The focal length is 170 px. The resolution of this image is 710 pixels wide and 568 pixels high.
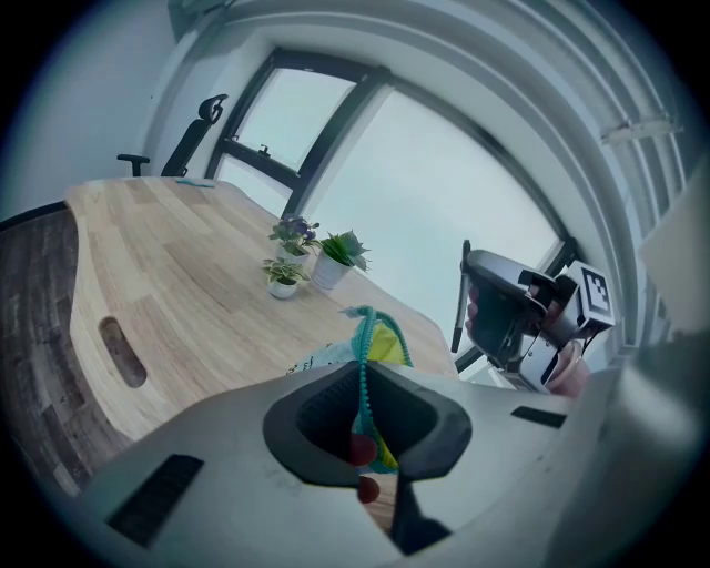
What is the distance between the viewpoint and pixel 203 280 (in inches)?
9.81

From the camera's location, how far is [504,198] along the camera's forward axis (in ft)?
2.531

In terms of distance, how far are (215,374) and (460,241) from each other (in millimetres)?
1170

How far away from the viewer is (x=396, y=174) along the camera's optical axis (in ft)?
2.850

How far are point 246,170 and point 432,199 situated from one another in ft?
4.259

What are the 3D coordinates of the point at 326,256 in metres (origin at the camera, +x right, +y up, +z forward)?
(-0.081, 0.064, 0.416)

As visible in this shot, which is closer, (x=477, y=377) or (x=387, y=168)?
(x=387, y=168)

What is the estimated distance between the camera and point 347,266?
43.2 cm

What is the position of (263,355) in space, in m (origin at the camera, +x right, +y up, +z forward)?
(-0.146, -0.113, 0.225)

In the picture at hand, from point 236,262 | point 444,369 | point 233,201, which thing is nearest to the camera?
point 236,262

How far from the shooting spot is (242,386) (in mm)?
172

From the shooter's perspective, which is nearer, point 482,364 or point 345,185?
point 345,185

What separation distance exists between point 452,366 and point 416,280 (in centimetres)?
62.8

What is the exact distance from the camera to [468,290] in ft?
0.599

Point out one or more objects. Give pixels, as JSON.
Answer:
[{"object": "teal zipper", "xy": [362, 384]}]

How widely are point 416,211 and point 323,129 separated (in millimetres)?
733

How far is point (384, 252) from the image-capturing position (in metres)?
1.038

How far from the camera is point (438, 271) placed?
101.0 cm
